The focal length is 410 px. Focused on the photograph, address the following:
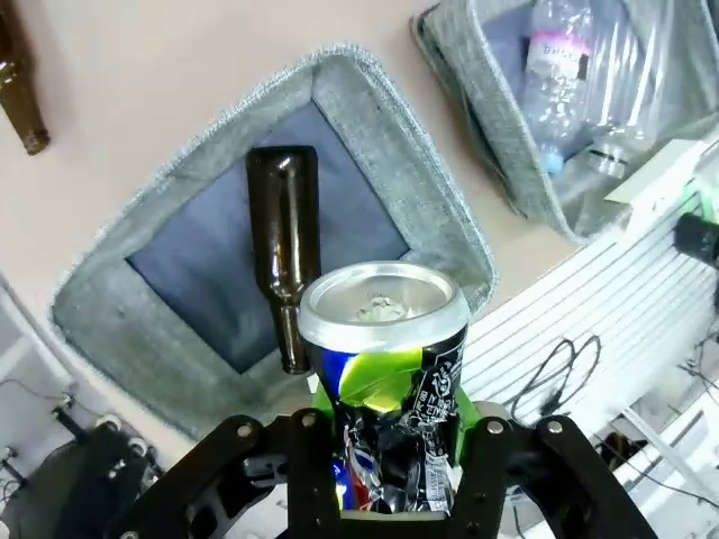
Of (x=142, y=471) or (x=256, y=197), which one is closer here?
(x=256, y=197)

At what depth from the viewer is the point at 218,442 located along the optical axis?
0.10m

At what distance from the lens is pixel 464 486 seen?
0.09m

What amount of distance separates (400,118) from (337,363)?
0.601 feet

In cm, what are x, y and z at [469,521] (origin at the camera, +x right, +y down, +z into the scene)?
(2.4, 5.3, 7.5)

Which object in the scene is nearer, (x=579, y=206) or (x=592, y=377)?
(x=579, y=206)

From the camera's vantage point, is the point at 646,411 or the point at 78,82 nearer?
the point at 78,82

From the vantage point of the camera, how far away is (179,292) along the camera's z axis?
0.35 meters

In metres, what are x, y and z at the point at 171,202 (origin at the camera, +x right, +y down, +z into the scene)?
(-0.145, -0.056, 0.288)

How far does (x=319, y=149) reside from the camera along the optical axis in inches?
12.73

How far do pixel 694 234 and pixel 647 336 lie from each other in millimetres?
222

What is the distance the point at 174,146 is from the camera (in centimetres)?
31.3

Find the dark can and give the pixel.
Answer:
[388,372]

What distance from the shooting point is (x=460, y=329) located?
10.8 centimetres

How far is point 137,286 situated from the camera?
0.33 m

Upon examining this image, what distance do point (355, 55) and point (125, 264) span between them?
0.26m

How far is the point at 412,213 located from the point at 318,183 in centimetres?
8.5

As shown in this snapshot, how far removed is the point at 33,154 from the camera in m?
0.27
